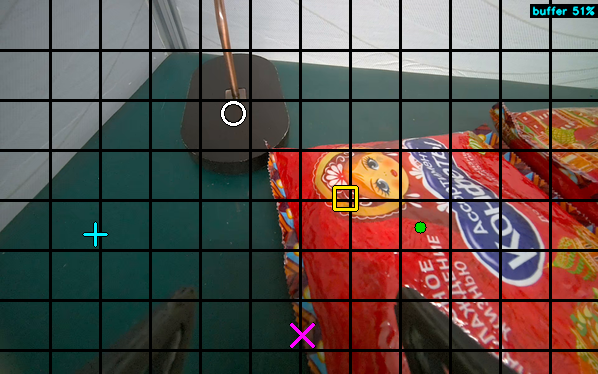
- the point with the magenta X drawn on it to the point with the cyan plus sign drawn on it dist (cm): 18.3
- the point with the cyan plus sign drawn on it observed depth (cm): 17.3
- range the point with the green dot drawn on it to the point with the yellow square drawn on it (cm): 4.8
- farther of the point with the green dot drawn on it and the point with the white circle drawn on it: point with the white circle drawn on it
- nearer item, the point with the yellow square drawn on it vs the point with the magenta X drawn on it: point with the magenta X drawn on it
